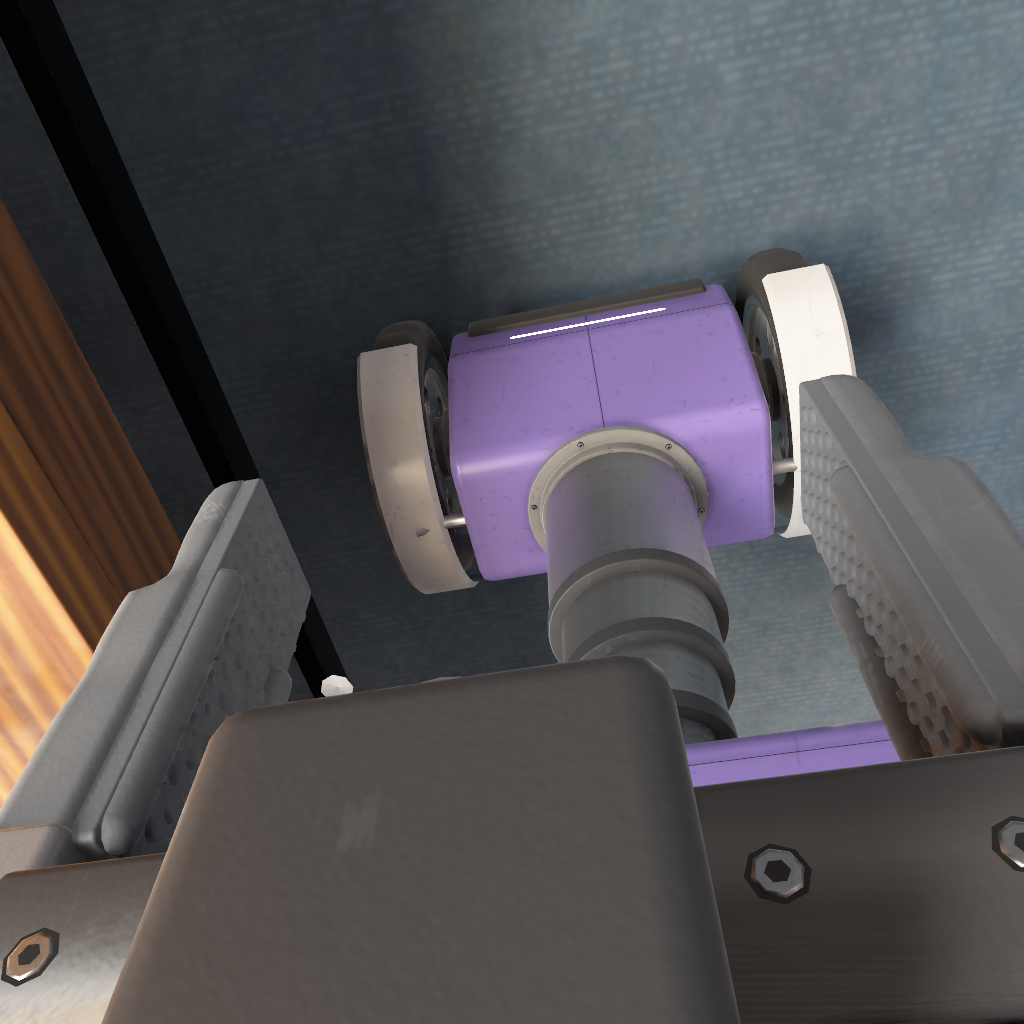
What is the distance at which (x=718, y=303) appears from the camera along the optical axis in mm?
995

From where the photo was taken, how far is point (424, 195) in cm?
112.3

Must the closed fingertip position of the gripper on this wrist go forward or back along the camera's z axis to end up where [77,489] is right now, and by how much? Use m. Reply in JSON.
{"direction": "forward", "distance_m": 0.414}

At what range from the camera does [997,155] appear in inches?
42.94

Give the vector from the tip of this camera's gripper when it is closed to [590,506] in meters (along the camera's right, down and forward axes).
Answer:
(0.071, -0.002, 0.666)

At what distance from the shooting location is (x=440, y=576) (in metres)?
1.05

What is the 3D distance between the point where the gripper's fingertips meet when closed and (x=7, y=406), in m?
0.48

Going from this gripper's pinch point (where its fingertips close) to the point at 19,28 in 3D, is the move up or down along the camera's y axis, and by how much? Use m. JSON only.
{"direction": "up", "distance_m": 0.402}

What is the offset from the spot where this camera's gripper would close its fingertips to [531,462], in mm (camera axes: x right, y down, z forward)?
(17, -50, 763)

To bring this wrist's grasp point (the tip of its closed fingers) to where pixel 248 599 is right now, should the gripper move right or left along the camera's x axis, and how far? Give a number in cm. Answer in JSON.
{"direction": "left", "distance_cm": 4.8}

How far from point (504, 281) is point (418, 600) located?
1.945 ft

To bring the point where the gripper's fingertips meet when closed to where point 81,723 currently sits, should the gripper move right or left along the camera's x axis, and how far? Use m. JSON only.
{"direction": "left", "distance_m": 0.059}

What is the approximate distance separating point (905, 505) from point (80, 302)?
1.31 metres

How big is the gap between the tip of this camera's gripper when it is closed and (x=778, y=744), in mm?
365

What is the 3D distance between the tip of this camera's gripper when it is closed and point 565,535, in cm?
66.6

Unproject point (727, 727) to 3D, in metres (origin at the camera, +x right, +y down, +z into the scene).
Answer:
(0.160, 0.160, 0.638)

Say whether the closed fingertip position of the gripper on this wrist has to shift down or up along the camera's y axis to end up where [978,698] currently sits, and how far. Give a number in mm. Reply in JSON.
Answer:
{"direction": "down", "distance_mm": 22}

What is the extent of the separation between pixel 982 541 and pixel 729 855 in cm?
5.9

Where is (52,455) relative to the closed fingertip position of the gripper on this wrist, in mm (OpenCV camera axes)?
(-299, -33, 394)

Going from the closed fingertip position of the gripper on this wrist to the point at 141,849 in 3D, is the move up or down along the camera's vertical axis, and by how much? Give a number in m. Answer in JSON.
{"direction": "down", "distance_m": 0.043}
